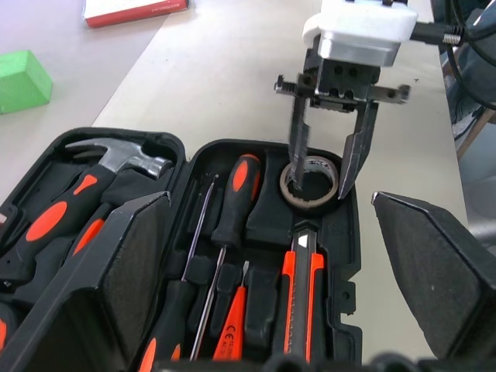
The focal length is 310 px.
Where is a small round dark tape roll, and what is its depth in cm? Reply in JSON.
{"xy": [318, 164], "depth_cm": 24.0}
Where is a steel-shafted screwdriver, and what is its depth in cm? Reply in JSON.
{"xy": [242, 189], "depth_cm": 23.1}
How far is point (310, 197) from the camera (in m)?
0.23
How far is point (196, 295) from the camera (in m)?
0.20
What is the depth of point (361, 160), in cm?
21.2
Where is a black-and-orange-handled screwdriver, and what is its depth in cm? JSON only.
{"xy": [293, 335], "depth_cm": 18.0}
